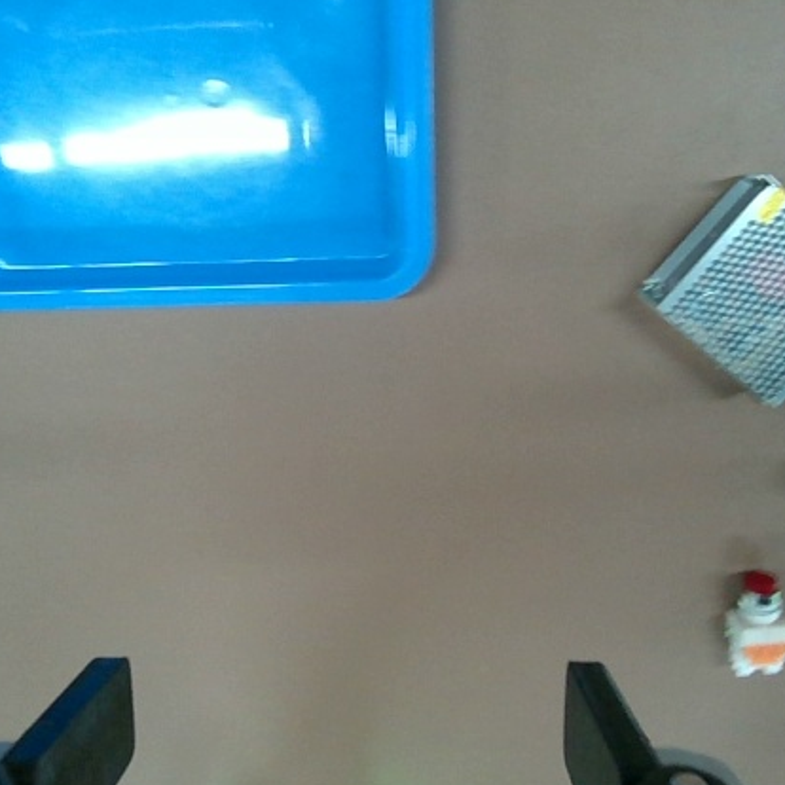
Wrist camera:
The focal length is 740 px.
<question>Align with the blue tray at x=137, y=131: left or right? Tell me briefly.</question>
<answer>Left!</answer>
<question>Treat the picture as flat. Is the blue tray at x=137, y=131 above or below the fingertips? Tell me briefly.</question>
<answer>The blue tray at x=137, y=131 appears above the fingertips in the picture.</answer>
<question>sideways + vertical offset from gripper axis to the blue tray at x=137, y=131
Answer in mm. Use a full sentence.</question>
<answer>Move the gripper 159 mm to the left and 225 mm up.</answer>
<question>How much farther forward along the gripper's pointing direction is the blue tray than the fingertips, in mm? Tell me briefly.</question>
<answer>About 335 mm.</answer>
